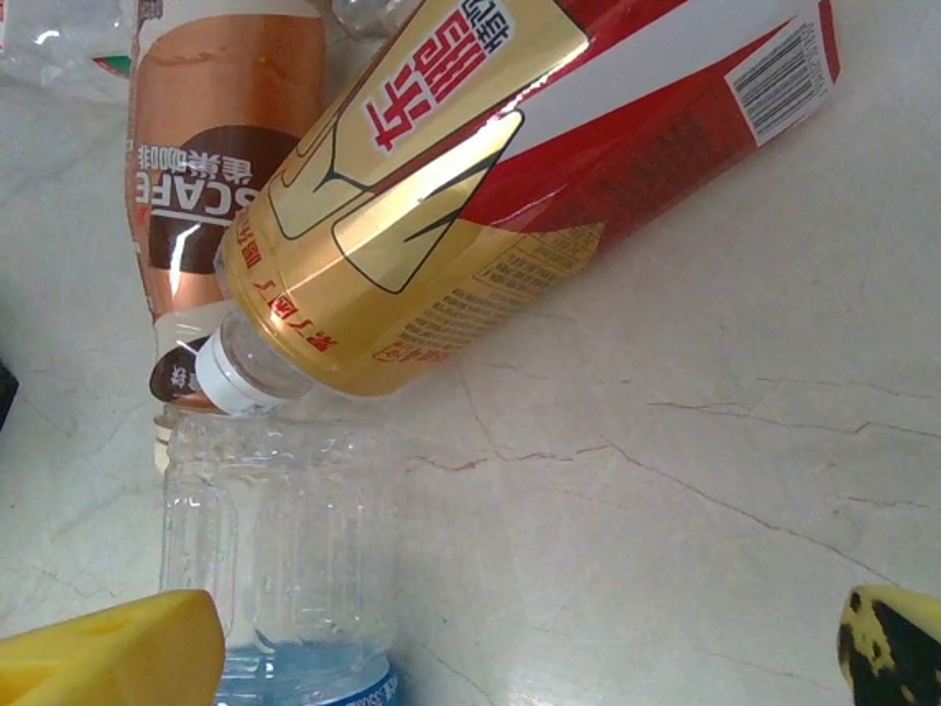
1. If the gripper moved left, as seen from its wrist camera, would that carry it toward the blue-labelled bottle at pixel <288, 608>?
Yes.
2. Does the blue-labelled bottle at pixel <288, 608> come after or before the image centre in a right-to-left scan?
After.
